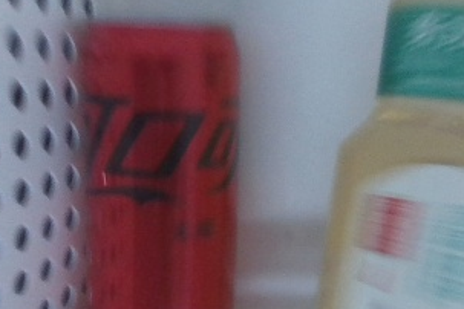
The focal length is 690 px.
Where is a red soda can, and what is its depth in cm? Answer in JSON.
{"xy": [156, 221], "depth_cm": 22.8}
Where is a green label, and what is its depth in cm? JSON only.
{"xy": [449, 54], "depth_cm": 20.1}
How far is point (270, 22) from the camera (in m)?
0.27
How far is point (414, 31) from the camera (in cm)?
20.4
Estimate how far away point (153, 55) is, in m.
0.22
